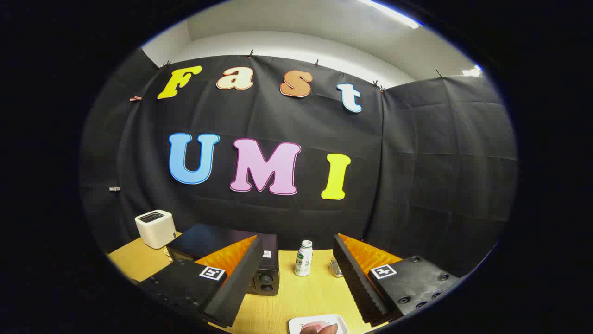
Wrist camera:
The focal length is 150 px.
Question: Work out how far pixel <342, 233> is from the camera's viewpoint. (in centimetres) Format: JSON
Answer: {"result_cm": 91.3}

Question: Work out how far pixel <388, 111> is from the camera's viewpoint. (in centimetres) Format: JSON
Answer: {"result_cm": 103.9}

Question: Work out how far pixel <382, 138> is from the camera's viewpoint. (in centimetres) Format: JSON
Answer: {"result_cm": 105.7}

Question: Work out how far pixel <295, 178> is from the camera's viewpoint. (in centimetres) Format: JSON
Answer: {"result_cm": 83.6}

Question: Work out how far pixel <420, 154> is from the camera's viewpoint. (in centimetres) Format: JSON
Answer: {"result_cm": 79.4}

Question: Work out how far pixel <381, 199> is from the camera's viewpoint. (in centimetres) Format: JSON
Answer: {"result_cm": 96.6}

